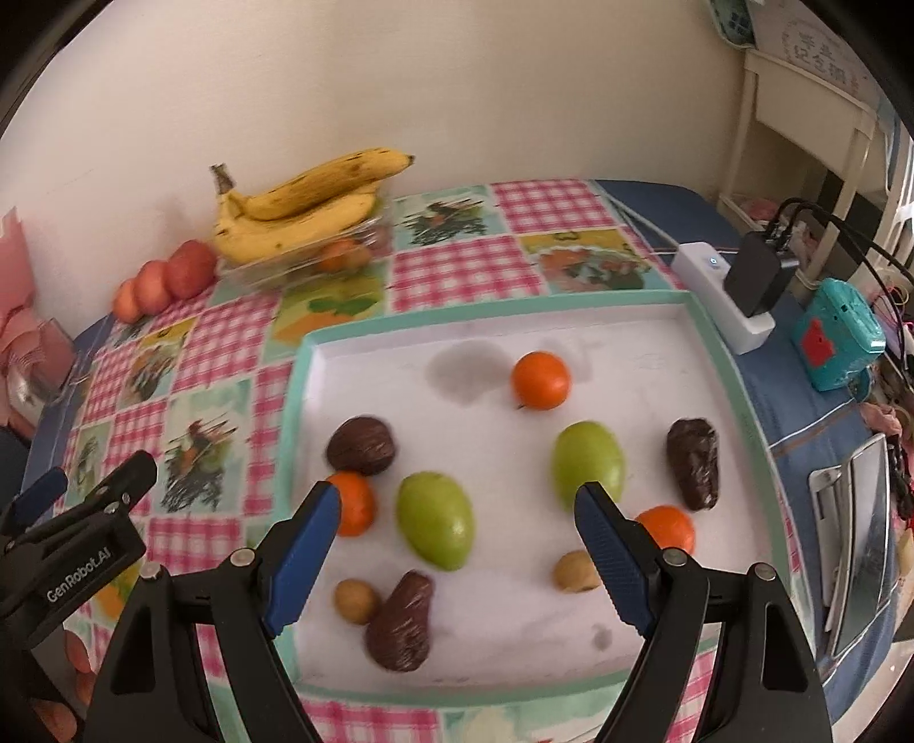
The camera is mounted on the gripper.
Input: The orange near (541, 380): how wide?
A: 53mm B: 33mm
Output: B
Input: Between the green fruit near (436, 522) and the orange near (541, 380), what's the distance?
A: 67mm B: 95mm
Output: B
Input: please estimate depth for the wrinkled dark fruit near (690, 439)
A: 83mm B: 160mm
Output: B
